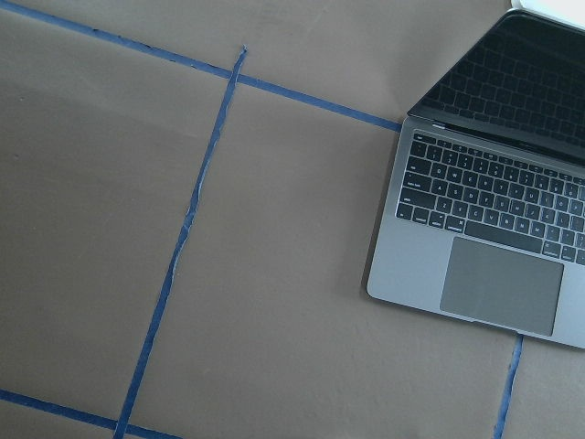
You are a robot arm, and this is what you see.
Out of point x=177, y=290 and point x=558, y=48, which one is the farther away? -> point x=177, y=290
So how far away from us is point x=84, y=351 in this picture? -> roughly 17.5 inches
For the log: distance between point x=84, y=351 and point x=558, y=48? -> roughly 20.1 inches
